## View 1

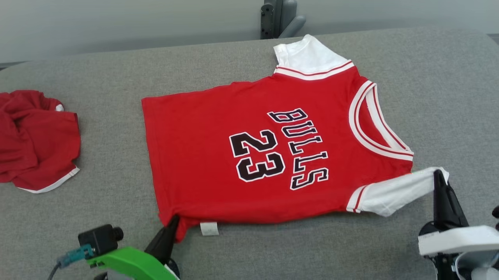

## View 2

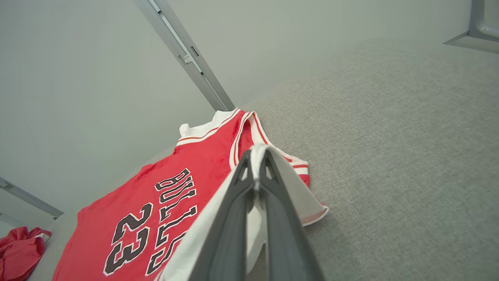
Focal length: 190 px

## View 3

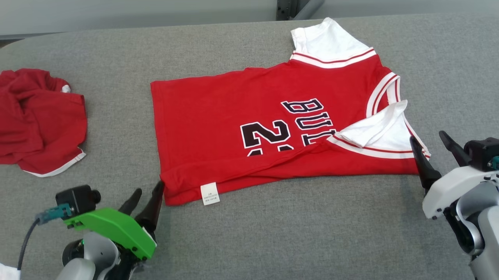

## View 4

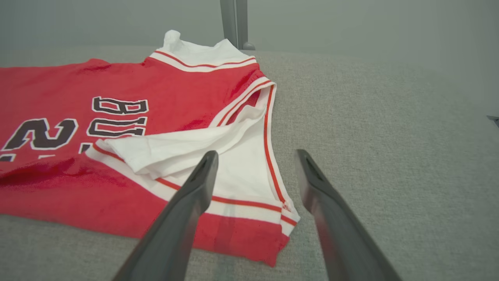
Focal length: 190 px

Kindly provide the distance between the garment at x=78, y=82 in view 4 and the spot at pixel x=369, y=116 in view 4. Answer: roughly 374 mm
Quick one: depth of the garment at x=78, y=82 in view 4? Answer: Looks like 249 mm.
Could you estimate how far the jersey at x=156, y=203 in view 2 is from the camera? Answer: The depth is 297 mm.
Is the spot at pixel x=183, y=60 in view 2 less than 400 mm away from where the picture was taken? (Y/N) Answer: N
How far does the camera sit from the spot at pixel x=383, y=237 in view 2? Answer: It's 144 mm away.
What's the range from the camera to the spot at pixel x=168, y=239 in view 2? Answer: That's 235 mm.
